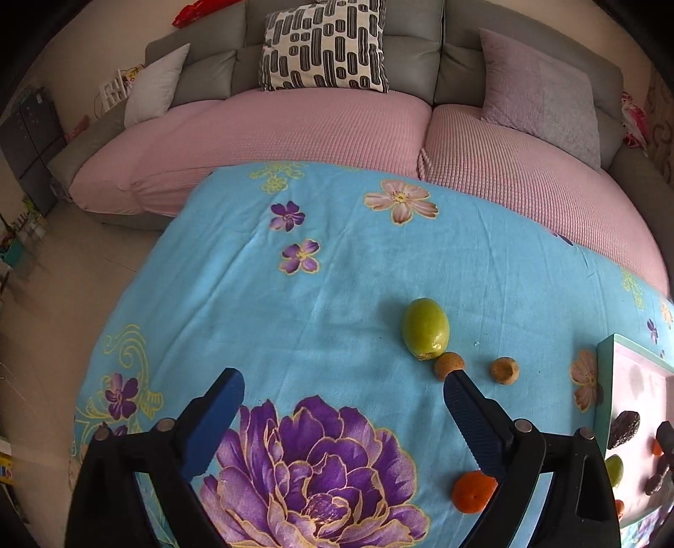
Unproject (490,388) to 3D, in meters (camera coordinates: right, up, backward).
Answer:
(0.128, -0.078, -0.186)

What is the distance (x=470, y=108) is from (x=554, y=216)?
0.482m

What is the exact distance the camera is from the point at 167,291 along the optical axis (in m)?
0.229

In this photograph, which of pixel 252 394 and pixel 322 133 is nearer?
pixel 252 394

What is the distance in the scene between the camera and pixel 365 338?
0.696ft

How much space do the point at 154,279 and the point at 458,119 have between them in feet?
2.361

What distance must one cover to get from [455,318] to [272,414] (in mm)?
176

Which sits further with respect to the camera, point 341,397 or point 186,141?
point 186,141

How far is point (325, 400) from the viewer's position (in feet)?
0.609

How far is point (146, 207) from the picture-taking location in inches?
22.26

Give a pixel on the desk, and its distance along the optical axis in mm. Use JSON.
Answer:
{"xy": [346, 269], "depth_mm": 244}

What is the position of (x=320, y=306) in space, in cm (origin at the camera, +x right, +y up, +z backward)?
(-1.9, -0.8, -22.6)

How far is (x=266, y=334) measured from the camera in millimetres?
212

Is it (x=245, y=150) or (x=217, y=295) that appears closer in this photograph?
(x=217, y=295)

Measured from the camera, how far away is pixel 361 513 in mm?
141

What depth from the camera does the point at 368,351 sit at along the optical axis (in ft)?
0.678

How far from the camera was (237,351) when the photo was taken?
20.3cm

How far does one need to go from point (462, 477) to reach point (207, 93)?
1325mm

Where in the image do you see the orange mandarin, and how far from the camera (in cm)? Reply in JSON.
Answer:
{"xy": [473, 491], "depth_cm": 12.6}
